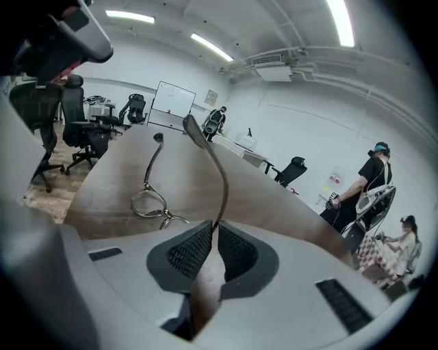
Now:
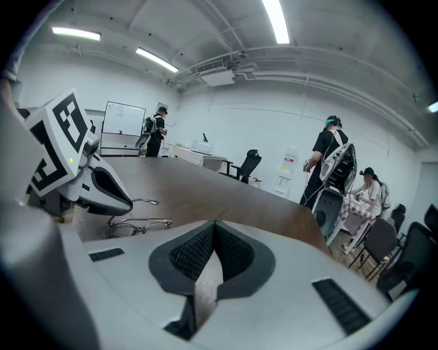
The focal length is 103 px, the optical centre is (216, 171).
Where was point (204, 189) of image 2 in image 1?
[248, 183]
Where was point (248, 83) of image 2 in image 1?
[305, 84]
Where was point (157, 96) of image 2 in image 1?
[209, 83]
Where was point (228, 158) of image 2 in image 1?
[269, 159]
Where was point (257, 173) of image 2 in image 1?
[297, 184]
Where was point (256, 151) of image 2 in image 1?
[302, 160]
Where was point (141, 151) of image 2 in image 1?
[184, 132]
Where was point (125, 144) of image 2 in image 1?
[171, 123]
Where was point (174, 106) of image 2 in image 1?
[224, 95]
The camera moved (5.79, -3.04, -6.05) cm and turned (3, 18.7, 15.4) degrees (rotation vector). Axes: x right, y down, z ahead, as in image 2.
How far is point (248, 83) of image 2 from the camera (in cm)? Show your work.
Same point in image 1: (305, 84)
Lens distortion: too large to triangulate
Depth by eye ≈ 229.9 cm
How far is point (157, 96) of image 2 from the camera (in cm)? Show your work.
Same point in image 1: (209, 83)
Lens distortion: too large to triangulate
Depth by eye ≈ 297.0 cm
